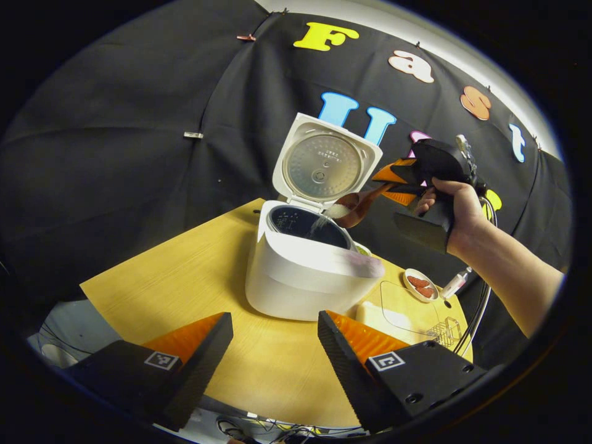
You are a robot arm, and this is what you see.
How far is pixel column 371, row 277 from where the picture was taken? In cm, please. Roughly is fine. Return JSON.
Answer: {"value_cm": 29}
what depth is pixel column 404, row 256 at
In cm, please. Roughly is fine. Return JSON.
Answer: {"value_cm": 82}
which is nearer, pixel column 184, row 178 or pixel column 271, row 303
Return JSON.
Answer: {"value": "pixel column 271, row 303"}
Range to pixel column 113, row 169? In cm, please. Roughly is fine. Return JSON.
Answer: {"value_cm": 45}
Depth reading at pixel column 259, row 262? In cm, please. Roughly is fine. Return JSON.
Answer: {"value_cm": 29}
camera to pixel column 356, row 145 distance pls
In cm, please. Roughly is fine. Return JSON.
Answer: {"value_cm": 45}
